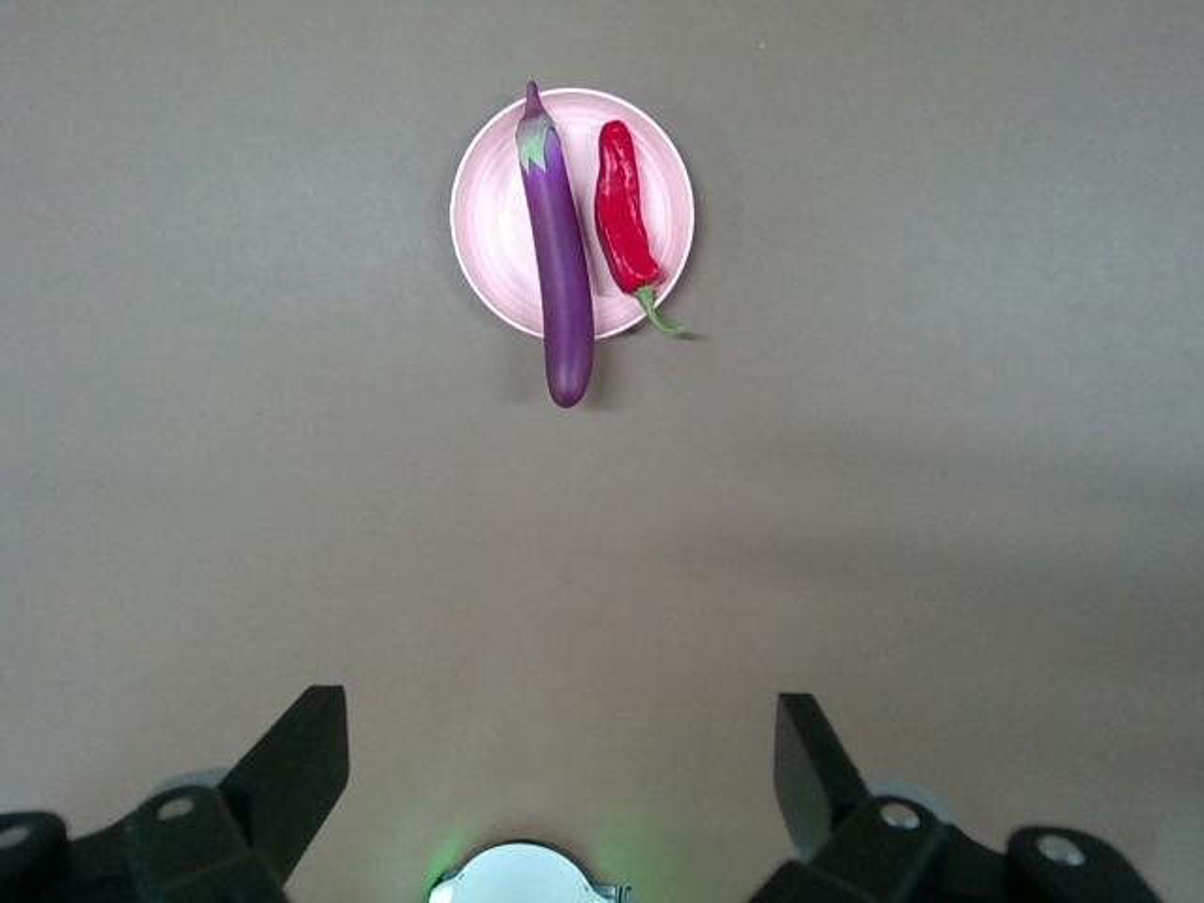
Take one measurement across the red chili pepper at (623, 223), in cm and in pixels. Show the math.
Real size ≈ 14.7 cm
Edges: (601, 129), (645, 312)
Size in pixels = √((645 − 601)² + (312 − 129)²) = 188 px
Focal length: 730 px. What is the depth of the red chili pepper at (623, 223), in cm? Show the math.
Distance = focal length × real size / size in pixels = 730 × 14.7 / 188 = 57.1 cm
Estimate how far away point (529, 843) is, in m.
0.729
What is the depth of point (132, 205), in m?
0.621
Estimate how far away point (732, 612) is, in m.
0.675
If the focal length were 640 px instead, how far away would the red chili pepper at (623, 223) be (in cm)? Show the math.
Distance = focal length × real size / size in pixels = 640 × 14.7 / 188 = 50.0 cm
